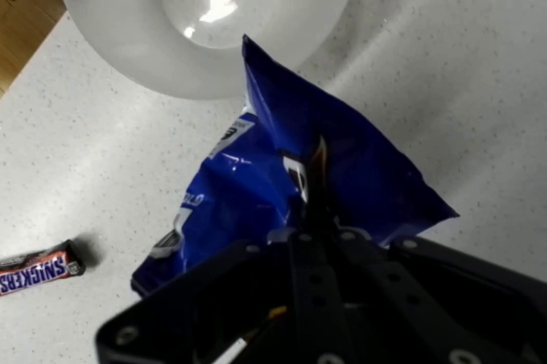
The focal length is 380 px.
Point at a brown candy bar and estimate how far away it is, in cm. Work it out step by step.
Location: (17, 273)
Opposite edges: (21, 254), (31, 286)
Apparent size = sqrt((31 - 21)^2 + (286 - 254)^2) = 34 px
Real size ≈ 3.3 cm
Depth = focal length * real size / apparent size = 380 * 3.3 / 34 = 36.9 cm
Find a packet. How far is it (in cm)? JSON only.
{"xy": [301, 155], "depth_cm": 15.0}
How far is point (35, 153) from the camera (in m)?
0.357
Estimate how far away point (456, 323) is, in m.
0.079
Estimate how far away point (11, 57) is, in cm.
124.0
